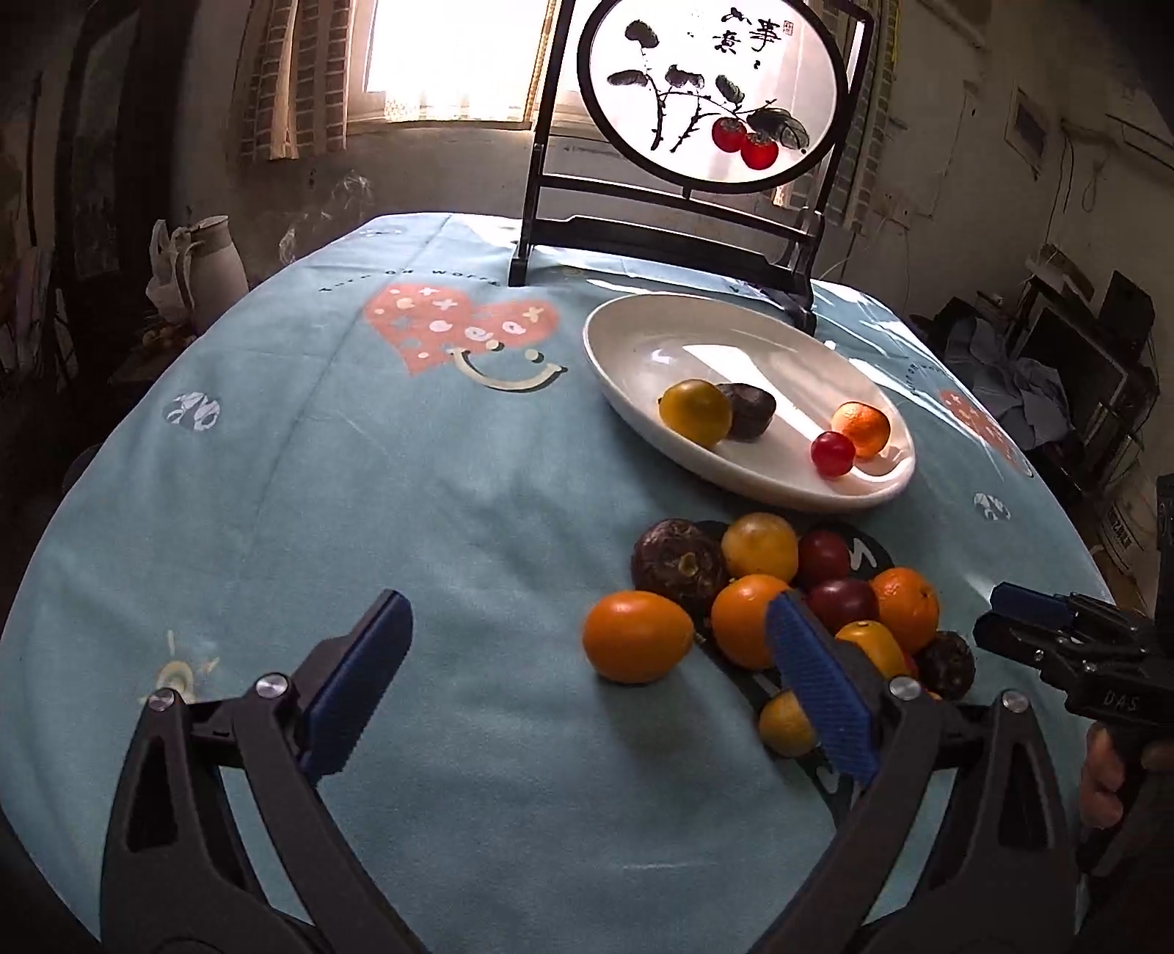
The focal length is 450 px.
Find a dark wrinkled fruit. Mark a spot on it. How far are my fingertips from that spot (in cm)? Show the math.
Where the fingertips would meet: at (586, 583), depth ≈ 13.1 cm
Dark wrinkled fruit: at (749, 410), depth ≈ 26.1 cm
Ahead = object depth − fingertip depth = 26.1 − 13.1 = 13.0 cm
Right of the fingertips ≈ 9.9 cm
Down from the fingertips ≈ -6.8 cm
Distance = √(ahead² + right² + down²) = √(13.0² + 9.9² + (-6.8)²) = 17.7 cm
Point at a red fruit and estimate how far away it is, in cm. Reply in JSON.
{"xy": [833, 453], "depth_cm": 24.9}
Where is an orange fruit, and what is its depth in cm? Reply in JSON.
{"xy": [636, 635], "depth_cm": 14.3}
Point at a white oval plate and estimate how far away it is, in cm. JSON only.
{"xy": [638, 344], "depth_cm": 34.1}
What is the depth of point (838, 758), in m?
0.064
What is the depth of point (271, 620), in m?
0.141
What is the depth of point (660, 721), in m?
0.146
